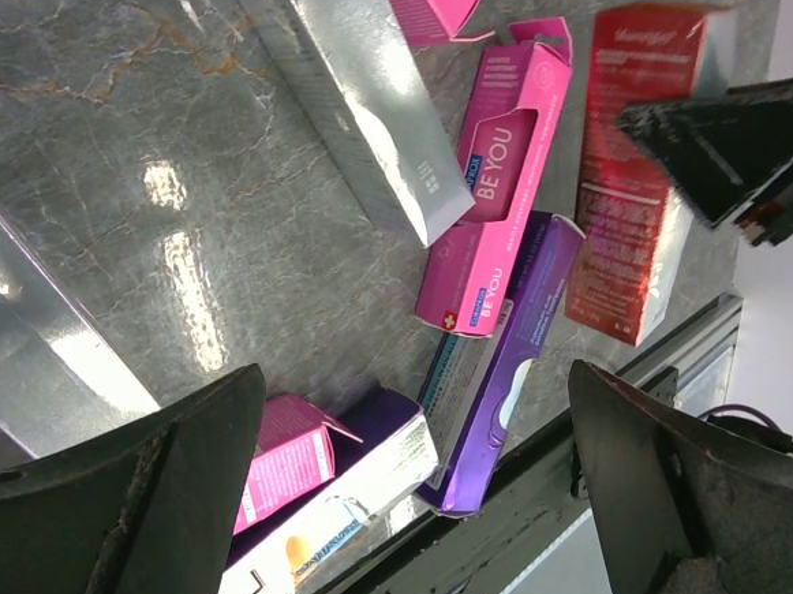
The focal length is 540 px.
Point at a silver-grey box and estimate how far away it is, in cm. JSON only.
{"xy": [333, 36], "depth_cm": 19.3}
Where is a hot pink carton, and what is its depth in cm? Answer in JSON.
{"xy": [294, 462], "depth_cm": 24.2}
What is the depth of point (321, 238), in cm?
26.5
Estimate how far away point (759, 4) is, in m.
0.534
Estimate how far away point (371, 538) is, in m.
0.351
